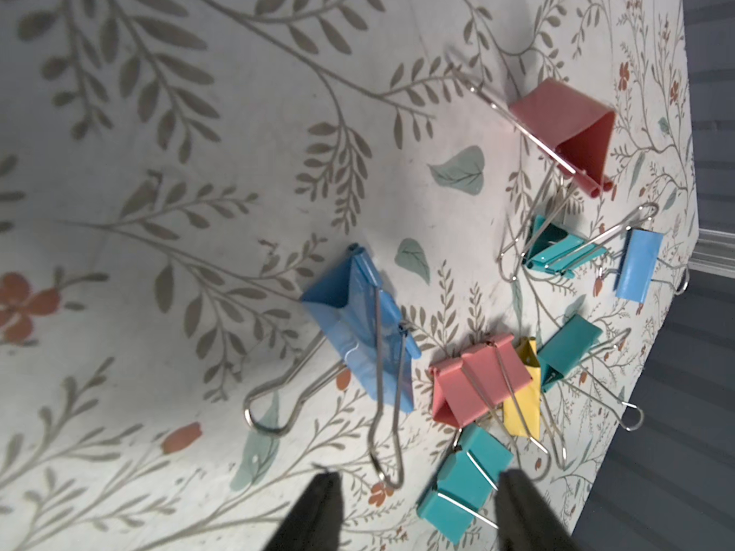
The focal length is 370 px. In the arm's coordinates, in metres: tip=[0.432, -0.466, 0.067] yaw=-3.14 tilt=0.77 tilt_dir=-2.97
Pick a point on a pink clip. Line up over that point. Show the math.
Pink clip: pixel (459, 406)
Going straight down, the gripper lands at: (322, 401)
Gap right in the picture: about 0.054 m
Gap up in the picture: about -0.020 m
Picture right, in the arm's axes = (cos(yaw), sin(yaw)) = (cos(-3.14), sin(-3.14)) = (-1.000, -0.002)
Picture up, in the arm's axes = (-sin(yaw), cos(yaw)) = (0.002, -1.000)
Move = gap right * picture right + gap up * picture up = 0.054 * (-1.000, -0.002) + (-0.020) * (0.002, -1.000) = (-0.054, 0.020) m
New position = tip + move = (0.432, -0.466) + (-0.054, 0.020) = (0.378, -0.446) m
Length of the move = sqrt((-0.054)^2 + 0.020^2) = 0.058 m
Lined up before the move (within 0.02 m)? 0.058 >= 0.02, so no
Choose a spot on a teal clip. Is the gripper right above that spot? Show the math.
Teal clip: pixel (452, 503)
Going straight down, the gripper lands at: (322, 401)
Gap right in the picture: about 0.056 m
Gap up in the picture: about -0.077 m
Picture right, in the arm's axes = (cos(yaw), sin(yaw)) = (cos(-3.14), sin(-3.14)) = (-1.000, -0.002)
Picture up, in the arm's axes = (-sin(yaw), cos(yaw)) = (0.002, -1.000)
Move = gap right * picture right + gap up * picture up = 0.056 * (-1.000, -0.002) + (-0.077) * (0.002, -1.000) = (-0.056, 0.077) m
New position = tip + move = (0.432, -0.466) + (-0.056, 0.077) = (0.376, -0.389) m
Length of the move = sqrt((-0.056)^2 + 0.077^2) = 0.095 m
Lined up (within 0.02 m)? 0.095 >= 0.02, so no
